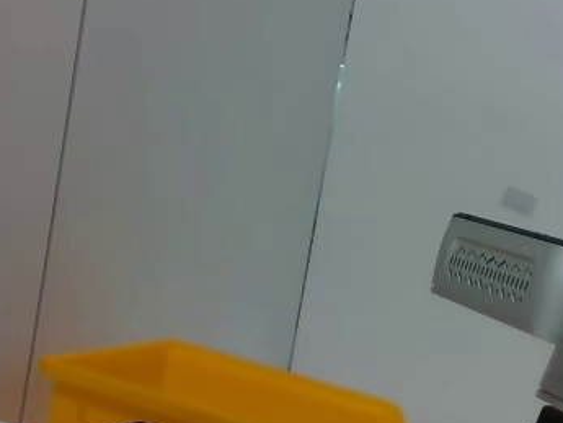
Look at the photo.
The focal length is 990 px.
- What's the distance to point (328, 312) from the camera position (inches)? Tell me briefly.
- Roughly 39.1 inches from the viewpoint.
- How far into the scene is point (198, 57), counting from the camera (inches)? Tell me briefly.
- 29.9 inches.
- Work out how far point (408, 353) is from the camera's viewpoint. Measure in inches. Tell me briefly.
- Approximately 38.0 inches.
- Determine whether point (101, 146) or point (500, 190) is closer to the camera. Tell me briefly.
- Point (101, 146) is nearer the lens.
- I'd like the distance from the camera to point (369, 95). Measure in inches. Tell me briefly.
- Looks like 38.5 inches.
- Find the real distance, not the image one, between point (101, 146) and point (500, 190). Measure in inches. Tell me briefly.
- Around 16.5 inches, point to point.
- how far away is point (361, 382) from the camera in this shot
Measure in inches. Tell me briefly.
- About 38.6 inches from the camera.
- what is distance between point (198, 57) and point (361, 382)
Measure in inches. Tell me briefly.
- Around 15.4 inches.
